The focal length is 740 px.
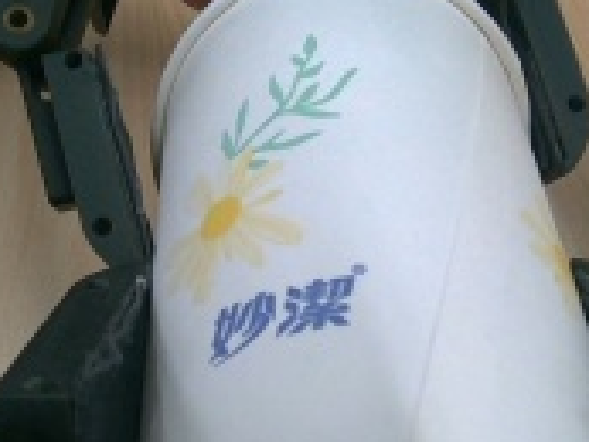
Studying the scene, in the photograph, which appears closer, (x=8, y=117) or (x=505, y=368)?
(x=505, y=368)

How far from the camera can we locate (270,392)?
6.7cm

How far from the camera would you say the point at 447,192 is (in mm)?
81

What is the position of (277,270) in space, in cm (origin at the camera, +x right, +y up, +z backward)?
(-0.2, -0.5, -7.5)

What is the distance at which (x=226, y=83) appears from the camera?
0.10 m

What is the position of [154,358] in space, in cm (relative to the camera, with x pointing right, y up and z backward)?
(-1.5, -1.5, -8.1)

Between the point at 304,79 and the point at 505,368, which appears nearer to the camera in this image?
the point at 505,368

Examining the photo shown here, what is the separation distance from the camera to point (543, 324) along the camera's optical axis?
0.07 metres

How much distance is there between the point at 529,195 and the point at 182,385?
0.05 m

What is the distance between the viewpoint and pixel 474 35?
105mm

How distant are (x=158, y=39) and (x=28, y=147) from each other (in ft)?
0.23

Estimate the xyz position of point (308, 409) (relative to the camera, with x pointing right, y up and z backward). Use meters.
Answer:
(0.001, -0.017, -0.065)

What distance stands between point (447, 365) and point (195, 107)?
5.1 centimetres

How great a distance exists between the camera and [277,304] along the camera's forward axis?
7.3cm

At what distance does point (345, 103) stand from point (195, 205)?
0.070 feet

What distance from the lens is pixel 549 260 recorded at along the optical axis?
84mm

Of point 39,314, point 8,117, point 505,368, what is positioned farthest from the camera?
point 8,117

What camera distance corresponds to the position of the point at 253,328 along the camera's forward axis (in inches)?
2.86

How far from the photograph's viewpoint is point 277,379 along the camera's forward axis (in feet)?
0.22

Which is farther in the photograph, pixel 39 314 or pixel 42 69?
pixel 39 314

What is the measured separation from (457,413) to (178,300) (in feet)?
0.11

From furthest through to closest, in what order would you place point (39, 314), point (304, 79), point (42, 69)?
1. point (39, 314)
2. point (42, 69)
3. point (304, 79)
